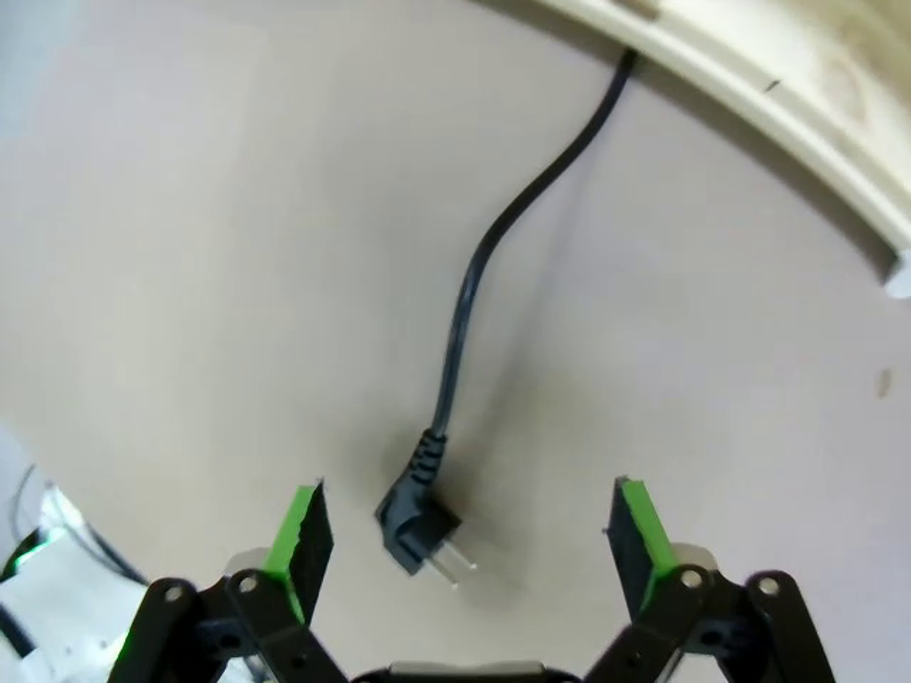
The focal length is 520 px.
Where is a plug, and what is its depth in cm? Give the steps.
Position in the image: (416, 522)
Edge pixels: (380, 503), (448, 508)
Apparent span = √((448 - 380)² + (508 - 503)²) = 68 px
Physical span ≈ 3.2 cm
Depth = focal length · physical span / apparent span = 520 · 3.2 / 68 = 24.5 cm
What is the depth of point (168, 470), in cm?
27.1
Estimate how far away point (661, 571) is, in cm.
9.3
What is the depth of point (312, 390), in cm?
25.3
